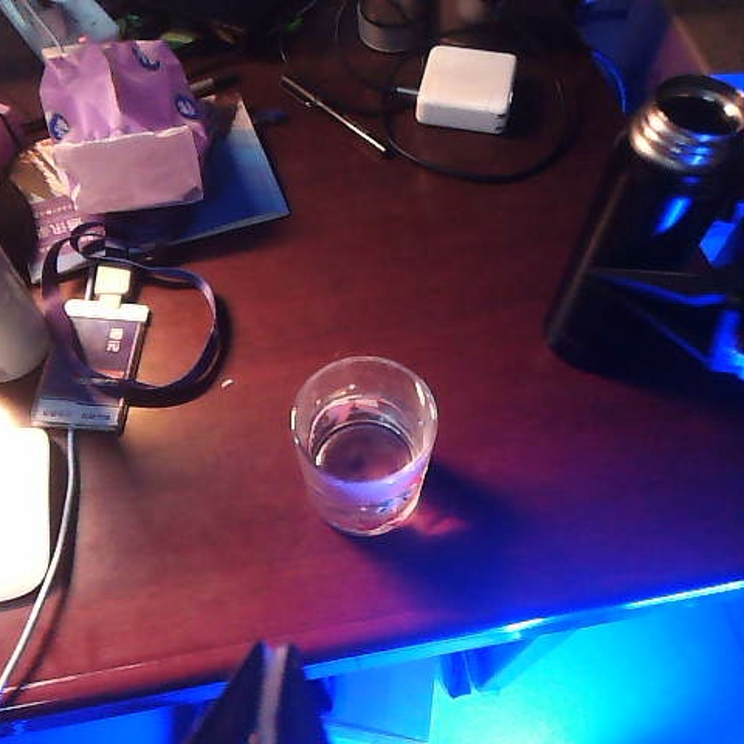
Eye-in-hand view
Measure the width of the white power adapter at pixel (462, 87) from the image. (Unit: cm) That'd be about 7.8 centimetres.
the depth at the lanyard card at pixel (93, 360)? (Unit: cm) 50.4 centimetres, roughly.
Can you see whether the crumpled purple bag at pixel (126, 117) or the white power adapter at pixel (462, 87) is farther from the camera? The white power adapter is more distant.
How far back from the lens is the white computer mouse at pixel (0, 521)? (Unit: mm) Looks like 442 millimetres.
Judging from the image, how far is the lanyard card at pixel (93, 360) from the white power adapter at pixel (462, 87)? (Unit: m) ~0.384 metres
